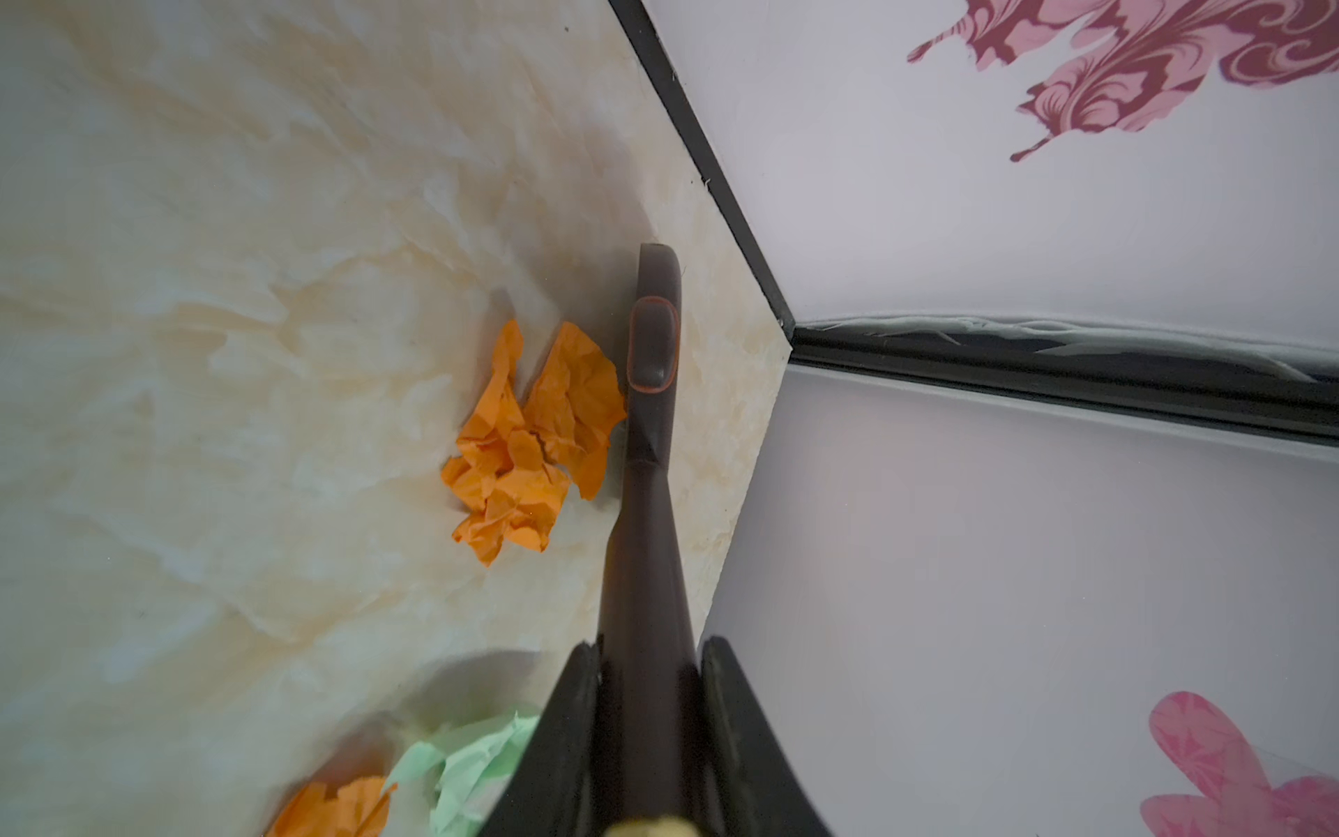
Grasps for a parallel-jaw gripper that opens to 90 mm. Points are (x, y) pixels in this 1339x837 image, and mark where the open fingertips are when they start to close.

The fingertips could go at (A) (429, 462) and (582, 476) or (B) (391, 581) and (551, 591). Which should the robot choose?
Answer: A

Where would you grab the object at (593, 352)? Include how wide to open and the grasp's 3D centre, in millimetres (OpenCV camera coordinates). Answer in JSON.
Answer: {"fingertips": [[430, 439], [575, 499]], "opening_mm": 86, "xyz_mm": [-60, 31, 206]}

